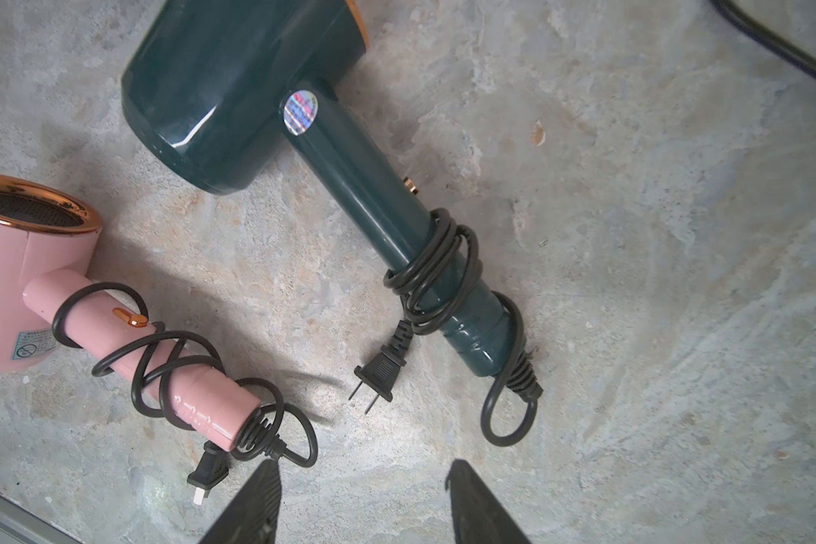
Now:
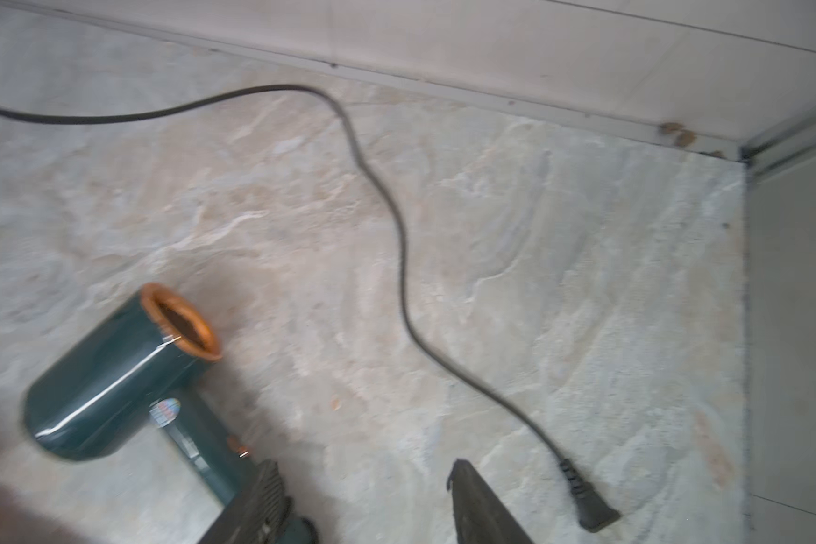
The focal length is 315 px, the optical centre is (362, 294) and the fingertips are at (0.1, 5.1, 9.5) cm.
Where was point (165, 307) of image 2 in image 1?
out of view
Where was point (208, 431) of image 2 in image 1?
[359, 149]
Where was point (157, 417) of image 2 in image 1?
[291, 119]
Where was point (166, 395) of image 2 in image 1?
[299, 85]
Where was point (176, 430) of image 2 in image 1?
[316, 151]
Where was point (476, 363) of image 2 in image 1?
out of view
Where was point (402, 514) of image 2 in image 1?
[634, 298]
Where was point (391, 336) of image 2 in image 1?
[664, 5]
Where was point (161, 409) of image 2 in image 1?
[296, 104]
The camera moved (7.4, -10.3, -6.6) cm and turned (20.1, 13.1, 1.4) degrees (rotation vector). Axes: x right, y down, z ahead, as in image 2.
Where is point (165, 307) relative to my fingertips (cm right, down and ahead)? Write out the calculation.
Same point in image 1: out of view, so can't triangulate
Depth ~ 24.1 cm
Right of the camera = (x - centre x) * depth / focal length = (165 - 362) * 24.1 / 315 = -15.1 cm
Down from the camera = (y - centre y) * depth / focal length = (307 - 294) * 24.1 / 315 = 1.0 cm
Offset = (right, down, depth) - fingertips = (-15.1, 1.0, 24.1) - (0.1, 5.1, 9.5) = (-15.2, -4.1, 14.6) cm
Between the fingers? no
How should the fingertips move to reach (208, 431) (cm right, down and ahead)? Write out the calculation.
Same point in image 1: (359, 149)
Lens distortion: small, but non-square pixels can throw off triangulation
Depth ~ 22.9 cm
Right of the camera ~ -11.2 cm
Down from the camera ~ 9.3 cm
Offset = (right, down, depth) - fingertips = (-11.2, 9.3, 22.9) - (0.1, 5.1, 9.5) = (-11.3, 4.2, 13.4) cm
Between the fingers? no
